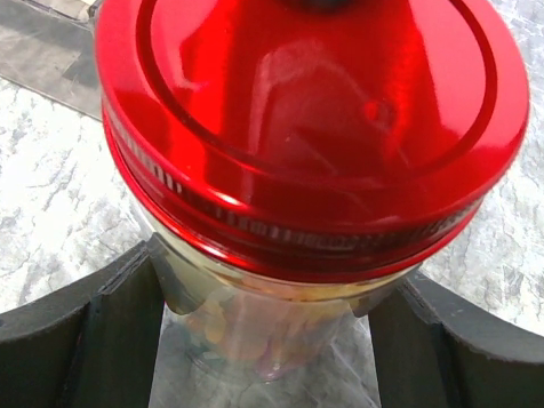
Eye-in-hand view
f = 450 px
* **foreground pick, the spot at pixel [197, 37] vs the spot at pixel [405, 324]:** the spot at pixel [197, 37]
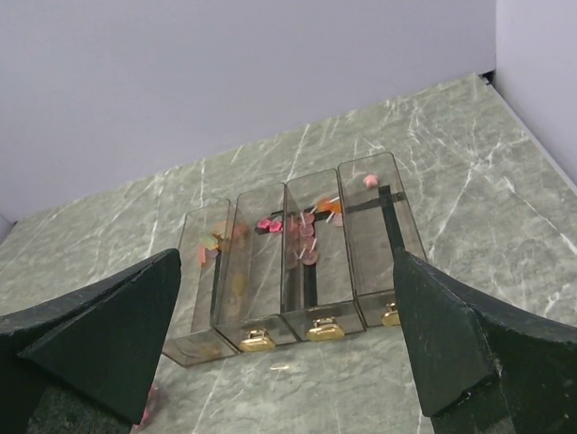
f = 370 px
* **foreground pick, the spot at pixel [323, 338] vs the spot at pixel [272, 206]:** the spot at pixel [323, 338]
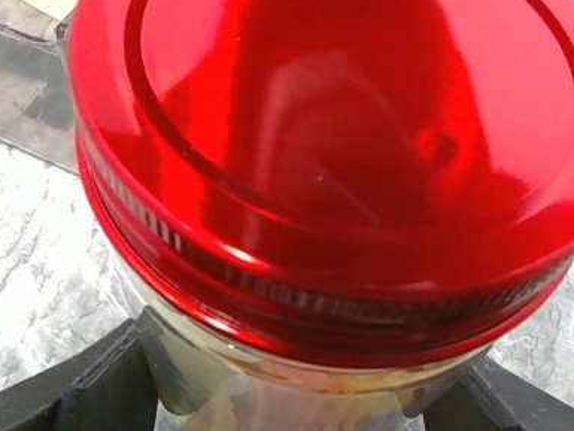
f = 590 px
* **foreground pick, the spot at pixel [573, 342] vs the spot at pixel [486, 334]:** the spot at pixel [486, 334]
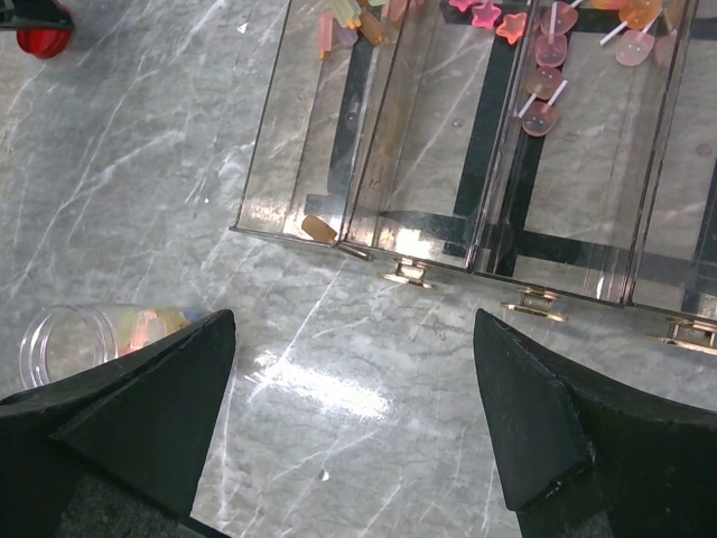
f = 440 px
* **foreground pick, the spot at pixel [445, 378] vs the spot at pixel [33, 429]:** the spot at pixel [33, 429]
